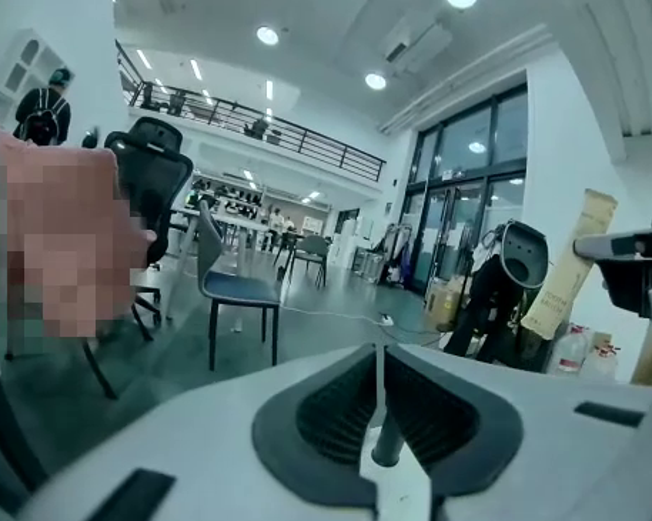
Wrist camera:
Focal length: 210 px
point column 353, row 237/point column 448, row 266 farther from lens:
Point column 353, row 237.
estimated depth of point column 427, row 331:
6.9ft.
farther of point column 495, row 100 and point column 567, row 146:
Point column 495, row 100.
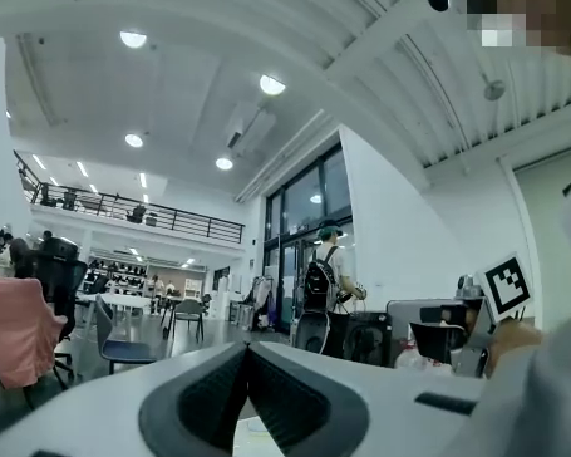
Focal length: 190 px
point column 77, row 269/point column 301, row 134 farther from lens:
Point column 301, row 134.
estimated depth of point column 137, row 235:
14.6ft.
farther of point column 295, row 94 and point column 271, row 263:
Point column 271, row 263.
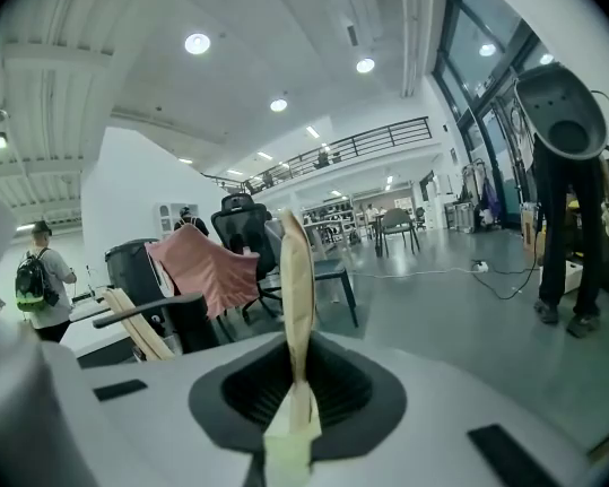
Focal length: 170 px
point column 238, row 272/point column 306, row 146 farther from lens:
Point column 306, row 146.
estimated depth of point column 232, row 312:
5.7ft.
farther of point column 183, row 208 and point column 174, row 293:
Point column 183, row 208.
